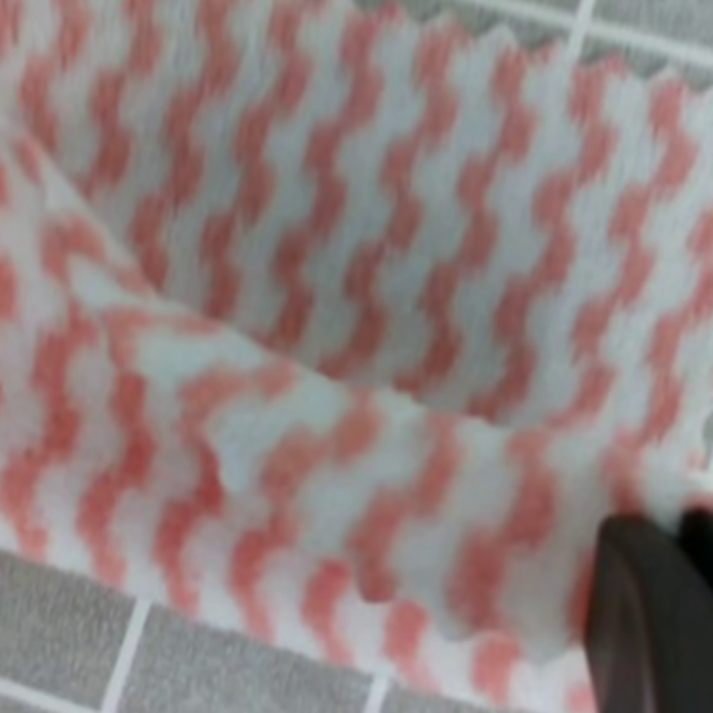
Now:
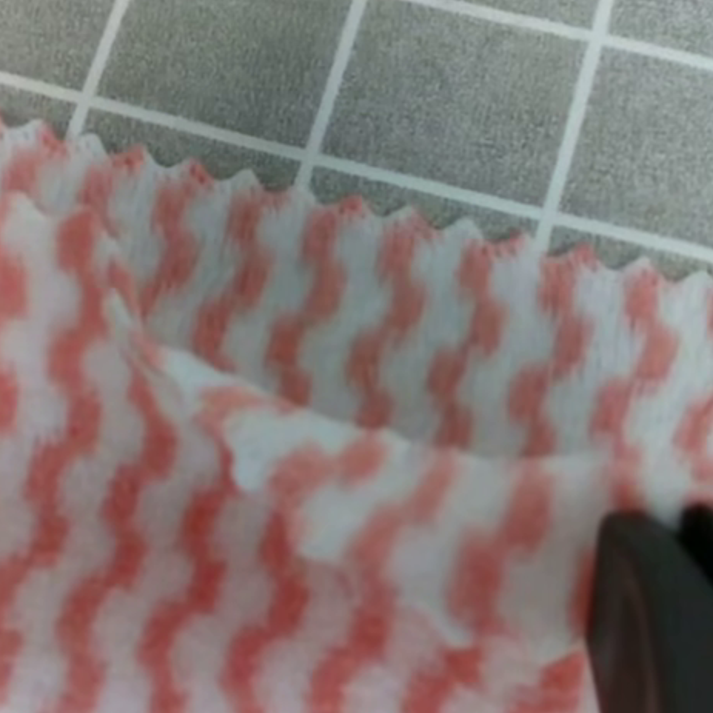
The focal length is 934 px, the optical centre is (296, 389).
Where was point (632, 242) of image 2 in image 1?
[660, 51]
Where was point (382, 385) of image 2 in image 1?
[416, 183]
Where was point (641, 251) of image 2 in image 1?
[668, 60]
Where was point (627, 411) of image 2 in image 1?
[646, 209]
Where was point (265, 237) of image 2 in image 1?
[306, 39]
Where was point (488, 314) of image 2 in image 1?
[519, 116]
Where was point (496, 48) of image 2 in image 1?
out of view
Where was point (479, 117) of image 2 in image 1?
out of view
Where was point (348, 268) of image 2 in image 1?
[386, 70]
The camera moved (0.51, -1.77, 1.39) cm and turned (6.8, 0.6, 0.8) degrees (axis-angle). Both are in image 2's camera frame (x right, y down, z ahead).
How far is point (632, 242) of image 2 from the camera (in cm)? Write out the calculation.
Match in image 1: (660, 51)
Lens distortion: small
Corrected for the turn = (660, 51) rotated by (-6.8, -0.6, -0.8) degrees = (633, 168)
Disparity in y = 168 - 242 = -74 px
Pixels from centre = 168 - 389 = -221 px
Depth = (focal length * move down - pixels from centre * move ahead) / disparity = (934 * (-1.77) - (-221) * 1.39) / (-74) = (-1653.18 - (-307.19)) / (-74) = -1345.99 / (-74) = 18.2 cm
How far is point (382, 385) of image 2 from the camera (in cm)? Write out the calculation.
Match in image 1: (416, 183)
Lens distortion: small
Corrected for the turn = (416, 183) rotated by (-6.8, -0.6, -0.8) degrees = (402, 295)
Disparity in y = 295 - 385 = -90 px
Pixels from centre = 295 - 389 = -94 px
Depth = (focal length * move down - pixels from centre * move ahead) / disparity = (934 * (-1.77) - (-94) * 1.39) / (-90) = (-1653.18 - (-130.66)) / (-90) = -1522.52 / (-90) = 16.9 cm
